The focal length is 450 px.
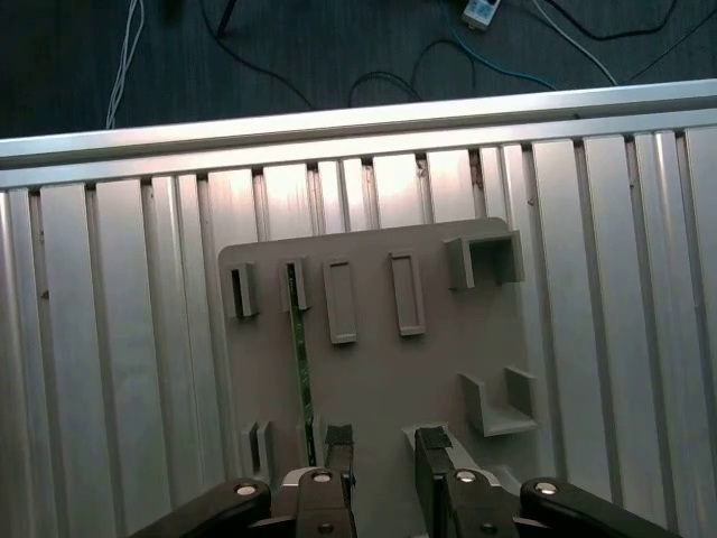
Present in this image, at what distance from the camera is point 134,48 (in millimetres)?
1148

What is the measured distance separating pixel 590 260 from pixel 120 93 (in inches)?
48.24

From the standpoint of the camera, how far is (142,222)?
12.44 inches

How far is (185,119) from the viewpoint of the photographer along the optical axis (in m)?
1.15

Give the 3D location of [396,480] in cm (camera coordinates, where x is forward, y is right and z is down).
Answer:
(31.1, 2.8, 14.4)

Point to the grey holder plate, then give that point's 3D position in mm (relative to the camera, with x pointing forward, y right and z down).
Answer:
(380, 380), at (311, 17, 73)

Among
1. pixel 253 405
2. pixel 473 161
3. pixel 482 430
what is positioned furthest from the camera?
pixel 473 161

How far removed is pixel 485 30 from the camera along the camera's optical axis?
3.880 ft

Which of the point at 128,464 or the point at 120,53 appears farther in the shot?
the point at 120,53

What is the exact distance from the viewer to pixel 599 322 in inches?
12.86

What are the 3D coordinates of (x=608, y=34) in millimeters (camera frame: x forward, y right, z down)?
(1209, 695, -665)

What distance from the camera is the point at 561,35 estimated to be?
47.16 inches

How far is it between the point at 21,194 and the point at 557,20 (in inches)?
53.16

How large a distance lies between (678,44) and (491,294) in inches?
54.02

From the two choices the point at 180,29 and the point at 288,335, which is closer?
the point at 288,335

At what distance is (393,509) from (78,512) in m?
0.22

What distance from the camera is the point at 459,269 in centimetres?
28.8

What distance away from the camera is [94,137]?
0.31m
